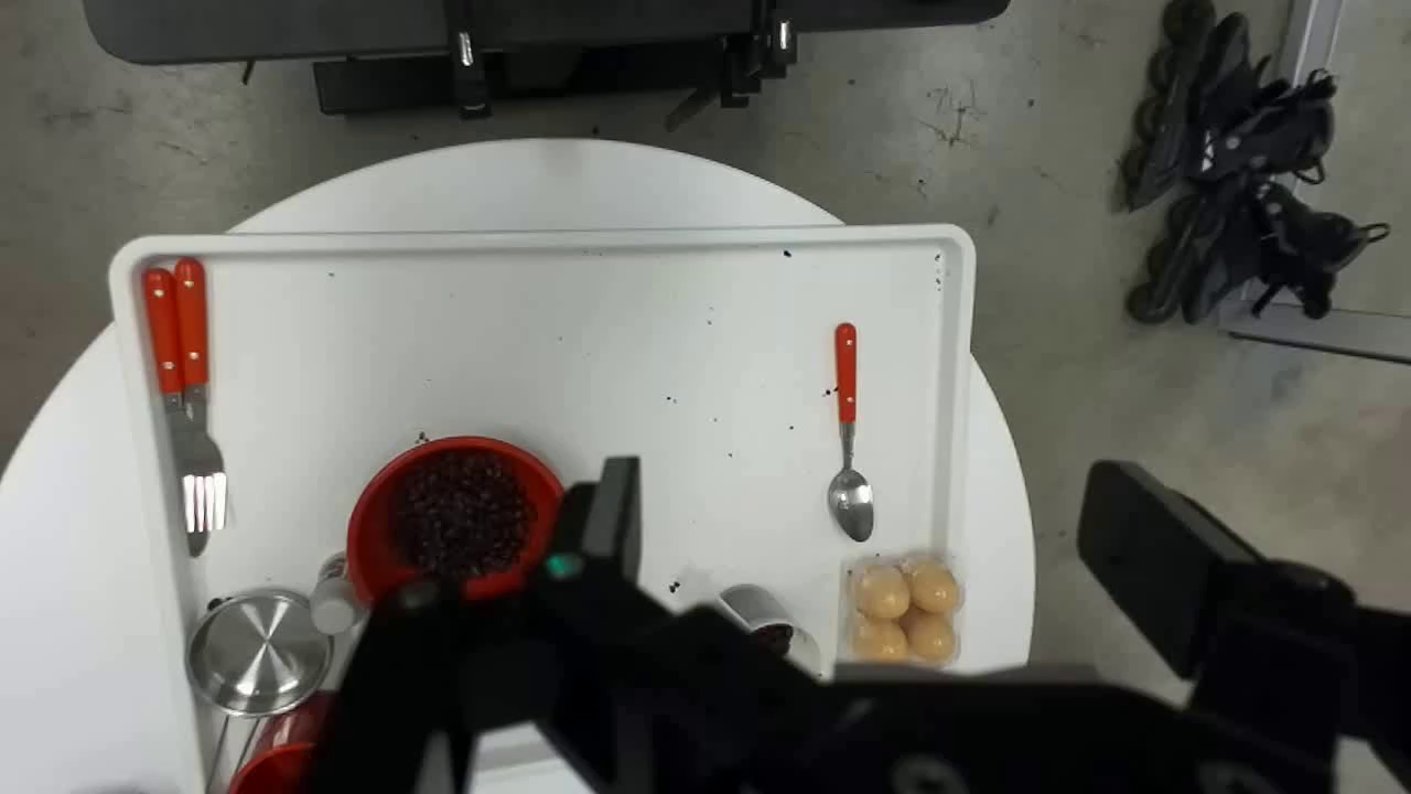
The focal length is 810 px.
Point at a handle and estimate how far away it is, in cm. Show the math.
Location: (189, 268)
Edges: (189, 258), (197, 385)
Size in pixels = sqrt((197 - 189)^2 + (385 - 258)^2) = 127 px
Physical size: about 9.0 cm
Depth = focal length * physical size / size in pixels = 810 * 9.0 / 127 = 57.4 cm
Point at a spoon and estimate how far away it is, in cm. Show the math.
Location: (850, 492)
Edges: (841, 324), (852, 538)
Size in pixels = sqrt((852 - 841)^2 + (538 - 324)^2) = 214 px
Physical size: about 19.3 cm
Depth = focal length * physical size / size in pixels = 810 * 19.3 / 214 = 73.1 cm
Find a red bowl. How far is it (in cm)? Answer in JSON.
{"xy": [379, 571], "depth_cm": 61.0}
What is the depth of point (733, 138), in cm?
136.6
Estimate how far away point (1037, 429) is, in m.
1.63
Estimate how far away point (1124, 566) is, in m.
0.14
